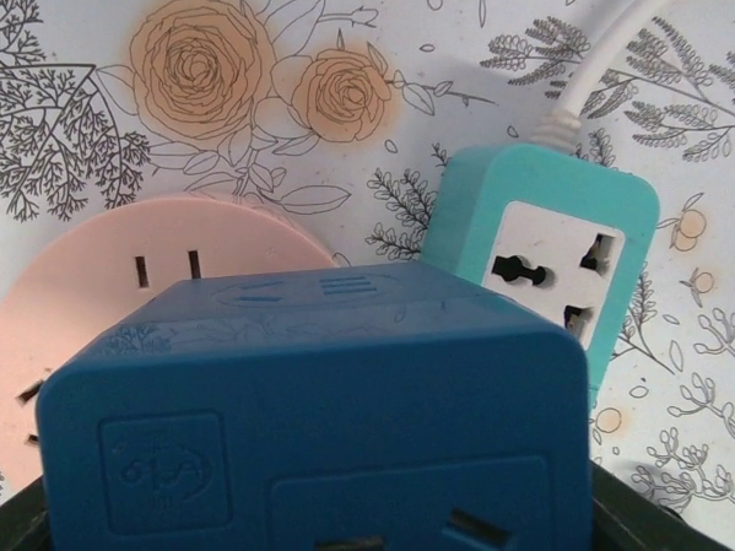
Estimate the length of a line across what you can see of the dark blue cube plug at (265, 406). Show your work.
Actual size ~ 5.8 cm
Opposite edges: (37, 406), (587, 406)
Size in the image = 587 - 37 = 550 px
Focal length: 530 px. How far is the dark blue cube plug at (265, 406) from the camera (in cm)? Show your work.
Depth = focal length * actual size / size in the image = 530 * 5.8 / 550 = 5.6 cm
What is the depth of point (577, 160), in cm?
13.1
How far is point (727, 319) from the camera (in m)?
0.176
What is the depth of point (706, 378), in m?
0.179
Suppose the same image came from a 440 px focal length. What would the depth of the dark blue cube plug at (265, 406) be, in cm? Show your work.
Depth = focal length * actual size / size in the image = 440 * 5.8 / 550 = 4.6 cm
